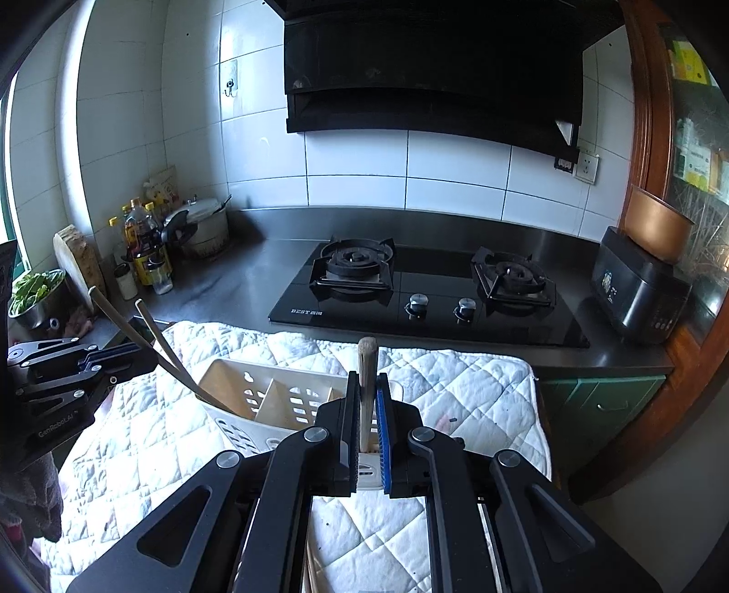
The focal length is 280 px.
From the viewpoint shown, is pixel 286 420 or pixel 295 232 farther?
pixel 295 232

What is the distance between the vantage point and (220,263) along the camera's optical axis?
0.828m

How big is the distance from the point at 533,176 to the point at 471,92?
34.7cm

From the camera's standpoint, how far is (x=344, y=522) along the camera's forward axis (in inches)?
9.92

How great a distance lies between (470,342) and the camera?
532 mm

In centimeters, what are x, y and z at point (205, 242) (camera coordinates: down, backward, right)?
(-23.0, -82.7, -53.4)

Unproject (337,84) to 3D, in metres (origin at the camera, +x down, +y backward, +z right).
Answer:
(-0.623, -0.588, -0.071)

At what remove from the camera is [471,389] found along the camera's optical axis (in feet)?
1.321

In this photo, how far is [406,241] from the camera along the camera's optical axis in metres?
0.907

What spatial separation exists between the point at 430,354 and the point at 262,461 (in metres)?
0.426

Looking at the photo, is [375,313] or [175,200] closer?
[375,313]

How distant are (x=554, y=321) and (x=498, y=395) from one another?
334 mm

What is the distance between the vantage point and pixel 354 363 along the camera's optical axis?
1.498 feet

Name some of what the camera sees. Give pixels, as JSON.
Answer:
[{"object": "pale chopstick", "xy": [367, 365]}]

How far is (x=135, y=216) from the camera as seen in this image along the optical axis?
2.001 ft

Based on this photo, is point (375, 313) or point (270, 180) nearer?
point (375, 313)

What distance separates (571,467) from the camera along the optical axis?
69.6 cm

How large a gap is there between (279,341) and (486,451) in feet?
1.269
